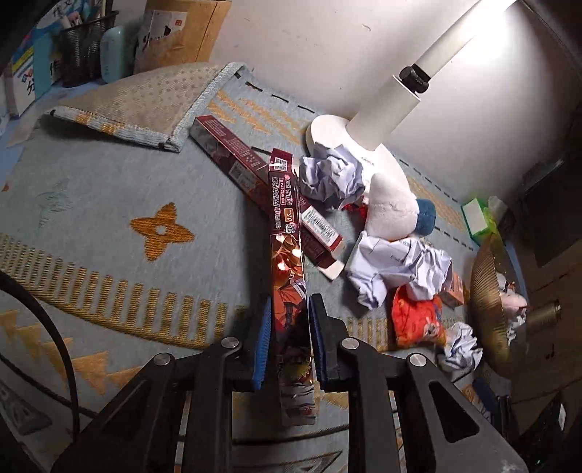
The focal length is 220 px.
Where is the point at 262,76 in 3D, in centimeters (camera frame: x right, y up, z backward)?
(-3.6, 22.7, -24.1)

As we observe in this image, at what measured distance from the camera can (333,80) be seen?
244 millimetres

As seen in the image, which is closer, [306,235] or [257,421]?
[257,421]

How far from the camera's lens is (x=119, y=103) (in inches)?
4.81

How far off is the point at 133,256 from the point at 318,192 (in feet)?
0.457

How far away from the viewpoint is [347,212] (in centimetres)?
21.1

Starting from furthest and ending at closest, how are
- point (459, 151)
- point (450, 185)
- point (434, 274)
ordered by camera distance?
point (450, 185)
point (459, 151)
point (434, 274)

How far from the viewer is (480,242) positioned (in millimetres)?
387

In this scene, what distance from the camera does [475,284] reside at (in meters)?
0.240

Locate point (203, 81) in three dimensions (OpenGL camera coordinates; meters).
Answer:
(-0.085, 0.161, -0.169)

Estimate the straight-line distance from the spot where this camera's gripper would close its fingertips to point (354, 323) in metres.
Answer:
0.065

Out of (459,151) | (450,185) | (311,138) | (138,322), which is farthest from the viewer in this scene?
(450,185)

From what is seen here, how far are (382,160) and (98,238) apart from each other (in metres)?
0.313

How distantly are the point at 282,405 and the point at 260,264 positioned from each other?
0.090 m

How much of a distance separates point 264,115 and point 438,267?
242 millimetres

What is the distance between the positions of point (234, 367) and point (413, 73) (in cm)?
29.4

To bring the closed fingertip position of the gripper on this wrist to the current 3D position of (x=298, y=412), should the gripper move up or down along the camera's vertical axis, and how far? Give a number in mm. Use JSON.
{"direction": "down", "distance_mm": 53}

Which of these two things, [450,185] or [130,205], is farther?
[450,185]

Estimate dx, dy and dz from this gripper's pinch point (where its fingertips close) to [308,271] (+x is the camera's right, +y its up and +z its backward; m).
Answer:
(0.015, 0.014, -0.032)

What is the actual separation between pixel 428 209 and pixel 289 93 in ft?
0.779

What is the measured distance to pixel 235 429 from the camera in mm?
94

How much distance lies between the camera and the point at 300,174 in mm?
171

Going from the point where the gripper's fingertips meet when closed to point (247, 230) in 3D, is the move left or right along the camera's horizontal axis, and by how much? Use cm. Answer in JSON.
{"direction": "left", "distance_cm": 2.9}

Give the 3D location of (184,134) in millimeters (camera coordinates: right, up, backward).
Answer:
(-90, 93, -162)

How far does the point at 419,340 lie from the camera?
0.521ft

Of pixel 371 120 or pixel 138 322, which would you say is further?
pixel 371 120

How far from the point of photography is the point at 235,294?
133 millimetres
